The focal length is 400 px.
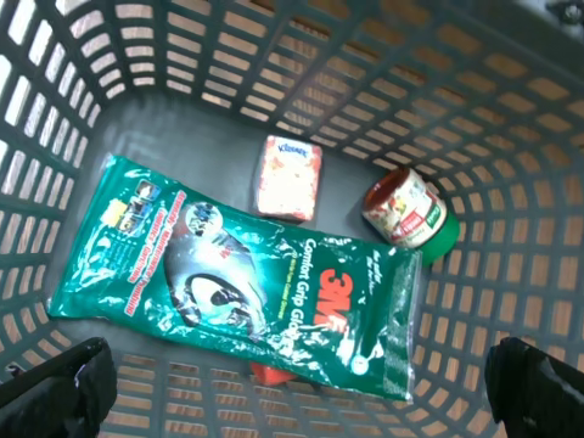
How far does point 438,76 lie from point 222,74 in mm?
164

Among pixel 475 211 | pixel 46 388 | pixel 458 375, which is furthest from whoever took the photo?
pixel 475 211

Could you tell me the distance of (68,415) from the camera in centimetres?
8.1

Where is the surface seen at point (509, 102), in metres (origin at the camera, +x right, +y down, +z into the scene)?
(0.151, -0.081, 0.267)

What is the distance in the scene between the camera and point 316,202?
405 mm

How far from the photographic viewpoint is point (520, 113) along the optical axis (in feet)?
0.902

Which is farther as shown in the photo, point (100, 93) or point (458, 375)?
point (458, 375)

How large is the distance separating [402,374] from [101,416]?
0.288 m

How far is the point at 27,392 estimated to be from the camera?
0.068 meters

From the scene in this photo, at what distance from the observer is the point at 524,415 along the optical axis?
3.23 inches

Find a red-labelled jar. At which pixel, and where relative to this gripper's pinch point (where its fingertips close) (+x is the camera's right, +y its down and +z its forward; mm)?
(405,213), offset (104, -39, 270)

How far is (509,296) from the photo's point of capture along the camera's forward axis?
1.084 feet

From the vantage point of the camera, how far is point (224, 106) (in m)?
0.361

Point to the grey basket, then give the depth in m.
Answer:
(549,145), 0.294 m

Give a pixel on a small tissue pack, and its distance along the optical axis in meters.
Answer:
(286, 177), 0.370 meters

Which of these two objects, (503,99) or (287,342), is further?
(287,342)

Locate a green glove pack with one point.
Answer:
[245,286]

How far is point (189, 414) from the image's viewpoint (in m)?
0.263

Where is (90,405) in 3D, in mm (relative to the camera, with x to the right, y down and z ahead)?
(-44, 41, 87)

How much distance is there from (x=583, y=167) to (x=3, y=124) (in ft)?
1.230

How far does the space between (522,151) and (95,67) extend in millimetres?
333
